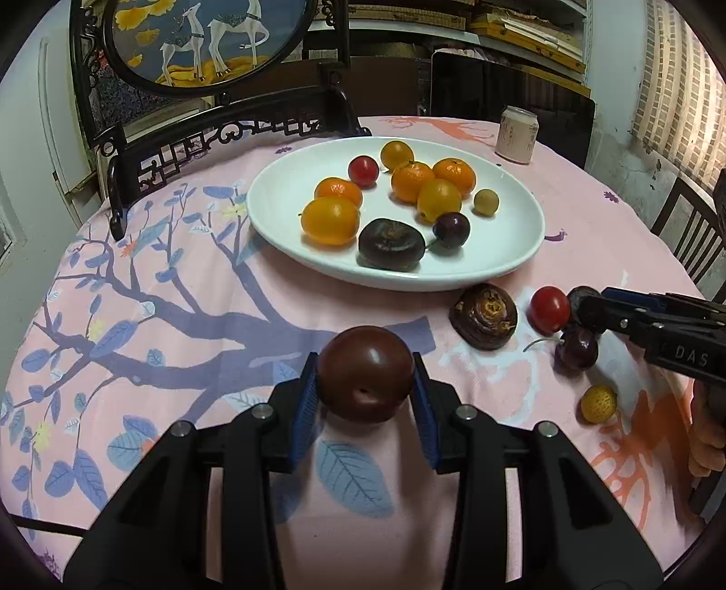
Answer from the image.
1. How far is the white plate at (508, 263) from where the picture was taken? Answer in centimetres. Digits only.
14.7
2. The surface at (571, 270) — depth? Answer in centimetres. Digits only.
20.2
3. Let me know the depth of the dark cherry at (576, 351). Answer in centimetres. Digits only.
12.5
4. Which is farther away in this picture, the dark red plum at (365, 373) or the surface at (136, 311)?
surface at (136, 311)
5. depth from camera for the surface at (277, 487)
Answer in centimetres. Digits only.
9.9
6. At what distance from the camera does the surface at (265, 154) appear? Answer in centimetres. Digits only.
36.6
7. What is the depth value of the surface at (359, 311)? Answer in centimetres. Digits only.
17.1
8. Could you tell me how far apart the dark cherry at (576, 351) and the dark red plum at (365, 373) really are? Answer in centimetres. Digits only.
12.7
